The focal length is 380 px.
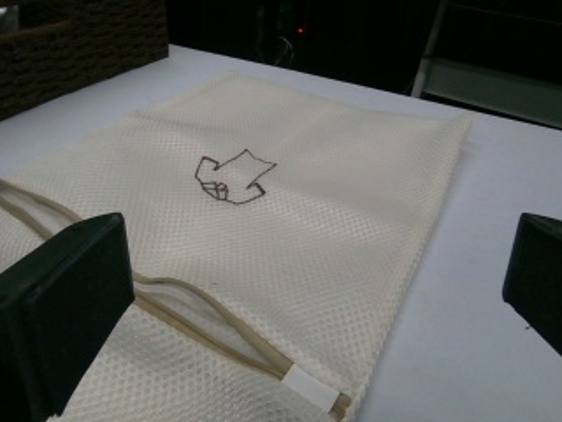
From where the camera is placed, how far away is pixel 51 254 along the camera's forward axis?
0.070 metres

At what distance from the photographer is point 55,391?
0.208 feet

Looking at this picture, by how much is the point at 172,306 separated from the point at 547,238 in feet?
0.572

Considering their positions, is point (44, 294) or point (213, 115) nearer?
point (44, 294)

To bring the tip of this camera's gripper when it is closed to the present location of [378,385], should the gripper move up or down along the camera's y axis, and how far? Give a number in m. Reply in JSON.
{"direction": "down", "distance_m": 0.076}

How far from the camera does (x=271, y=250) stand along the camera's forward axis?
242mm

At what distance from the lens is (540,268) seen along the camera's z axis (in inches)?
3.27

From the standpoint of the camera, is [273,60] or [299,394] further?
[273,60]

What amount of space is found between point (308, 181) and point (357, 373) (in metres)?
0.158

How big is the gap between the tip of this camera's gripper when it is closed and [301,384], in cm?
9.3

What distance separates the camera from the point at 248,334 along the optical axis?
0.619 feet

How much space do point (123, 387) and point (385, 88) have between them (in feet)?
5.552

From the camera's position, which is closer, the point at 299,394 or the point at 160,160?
the point at 299,394

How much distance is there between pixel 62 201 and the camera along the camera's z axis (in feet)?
0.849

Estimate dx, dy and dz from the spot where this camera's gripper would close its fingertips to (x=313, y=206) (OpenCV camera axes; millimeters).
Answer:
(14, -10, 165)

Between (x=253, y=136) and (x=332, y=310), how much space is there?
195 mm

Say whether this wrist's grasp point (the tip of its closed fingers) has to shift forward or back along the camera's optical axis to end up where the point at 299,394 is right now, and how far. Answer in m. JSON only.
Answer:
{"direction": "forward", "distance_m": 0.055}

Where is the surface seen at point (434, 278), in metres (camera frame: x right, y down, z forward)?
(0.094, 0.041, 0.232)

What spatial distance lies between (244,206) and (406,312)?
0.128 m

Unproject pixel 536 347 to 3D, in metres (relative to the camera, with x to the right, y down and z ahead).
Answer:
(0.135, 0.072, 0.199)

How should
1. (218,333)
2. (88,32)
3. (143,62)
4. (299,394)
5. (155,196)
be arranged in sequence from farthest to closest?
(143,62), (88,32), (155,196), (218,333), (299,394)

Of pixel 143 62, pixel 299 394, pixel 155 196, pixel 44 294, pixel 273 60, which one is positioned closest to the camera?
pixel 44 294

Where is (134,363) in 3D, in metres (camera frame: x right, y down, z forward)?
(-0.068, 0.071, 0.177)

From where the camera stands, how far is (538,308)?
0.275 ft

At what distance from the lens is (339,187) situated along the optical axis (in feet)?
0.980

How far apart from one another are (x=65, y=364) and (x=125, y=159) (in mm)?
256

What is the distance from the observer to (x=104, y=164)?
0.954ft
